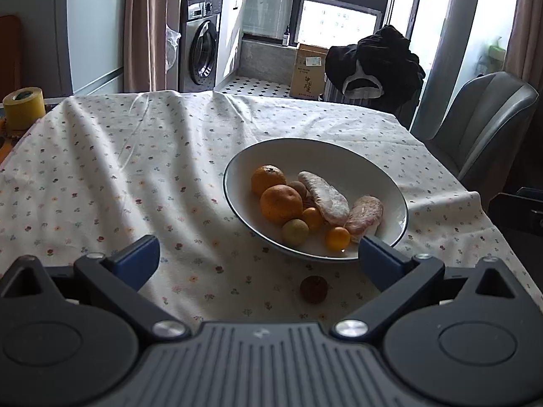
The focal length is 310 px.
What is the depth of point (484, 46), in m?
1.085
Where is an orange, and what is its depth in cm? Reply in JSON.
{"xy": [281, 204], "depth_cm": 30.6}
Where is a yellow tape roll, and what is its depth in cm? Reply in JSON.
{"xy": [22, 106], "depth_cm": 41.0}
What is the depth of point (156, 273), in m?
0.254
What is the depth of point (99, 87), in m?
1.064
